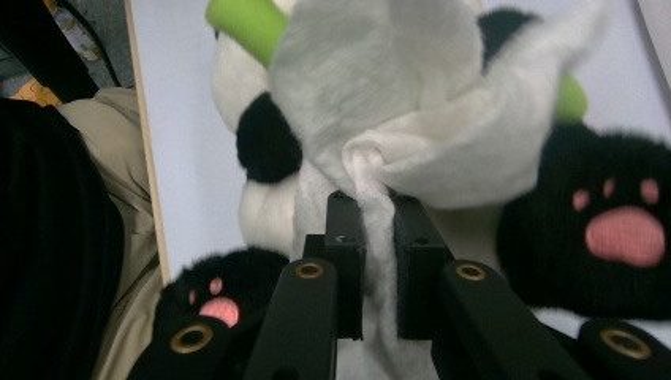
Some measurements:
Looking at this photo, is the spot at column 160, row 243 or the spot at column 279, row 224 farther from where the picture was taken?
The spot at column 160, row 243, by depth.

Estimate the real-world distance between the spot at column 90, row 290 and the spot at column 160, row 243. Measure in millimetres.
My estimate is 135 millimetres.

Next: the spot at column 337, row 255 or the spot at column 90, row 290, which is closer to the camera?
It's the spot at column 337, row 255.

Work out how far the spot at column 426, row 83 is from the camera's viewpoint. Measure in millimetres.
95 millimetres.

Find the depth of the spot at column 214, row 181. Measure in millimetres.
The spot at column 214, row 181 sits about 224 millimetres away.

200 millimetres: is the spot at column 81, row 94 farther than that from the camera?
yes

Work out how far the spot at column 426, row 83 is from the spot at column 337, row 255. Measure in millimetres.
They're about 54 millimetres apart.

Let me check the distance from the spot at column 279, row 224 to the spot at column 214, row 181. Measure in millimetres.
That's roughly 117 millimetres.

